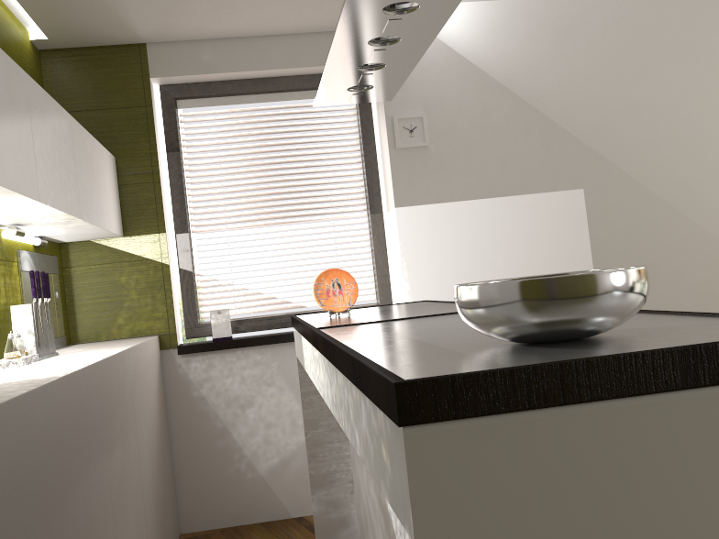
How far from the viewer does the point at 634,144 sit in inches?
184

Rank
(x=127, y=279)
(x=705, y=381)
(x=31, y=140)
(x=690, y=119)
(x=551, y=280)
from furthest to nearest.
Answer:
(x=690, y=119), (x=127, y=279), (x=31, y=140), (x=551, y=280), (x=705, y=381)

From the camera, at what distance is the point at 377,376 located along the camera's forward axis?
110 centimetres

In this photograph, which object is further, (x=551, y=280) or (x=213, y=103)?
(x=213, y=103)

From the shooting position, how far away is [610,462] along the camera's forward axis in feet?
3.26

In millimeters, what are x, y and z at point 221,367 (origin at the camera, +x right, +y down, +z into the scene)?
(-754, 534, 4448)

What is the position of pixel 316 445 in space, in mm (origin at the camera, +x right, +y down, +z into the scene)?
(-202, 838, 3852)

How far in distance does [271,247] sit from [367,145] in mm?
811

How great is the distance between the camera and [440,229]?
4.51 meters

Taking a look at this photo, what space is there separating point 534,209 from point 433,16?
2418 mm

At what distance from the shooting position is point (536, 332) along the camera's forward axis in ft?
4.00

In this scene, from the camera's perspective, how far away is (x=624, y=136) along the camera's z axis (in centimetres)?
466

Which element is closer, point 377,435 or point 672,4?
point 377,435

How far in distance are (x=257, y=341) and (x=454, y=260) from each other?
1.17m

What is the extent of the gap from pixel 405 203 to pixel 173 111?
1.41 m

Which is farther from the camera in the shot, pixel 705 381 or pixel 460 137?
pixel 460 137

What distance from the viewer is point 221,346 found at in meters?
4.40

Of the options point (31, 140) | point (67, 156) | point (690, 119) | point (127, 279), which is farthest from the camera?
point (690, 119)

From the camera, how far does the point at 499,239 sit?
455 cm

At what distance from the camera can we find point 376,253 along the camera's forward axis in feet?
15.5

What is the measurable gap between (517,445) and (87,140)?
3.13 meters

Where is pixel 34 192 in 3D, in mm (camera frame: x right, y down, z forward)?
(-1052, -251, 2647)

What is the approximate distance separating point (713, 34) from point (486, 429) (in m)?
4.51
